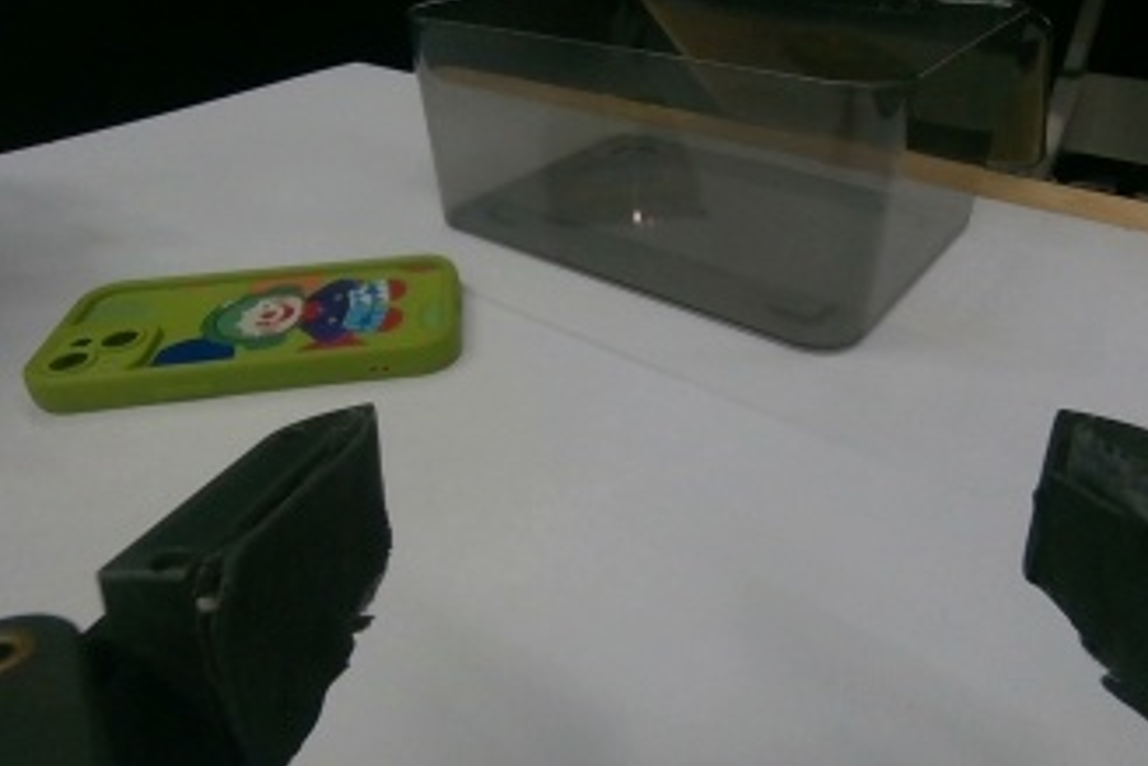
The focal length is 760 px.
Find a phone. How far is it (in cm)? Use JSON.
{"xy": [162, 341], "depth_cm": 28.3}
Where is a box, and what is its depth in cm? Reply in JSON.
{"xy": [694, 134], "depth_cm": 27.0}
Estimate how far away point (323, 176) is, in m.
0.446
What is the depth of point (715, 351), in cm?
28.9
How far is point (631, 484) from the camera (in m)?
0.233
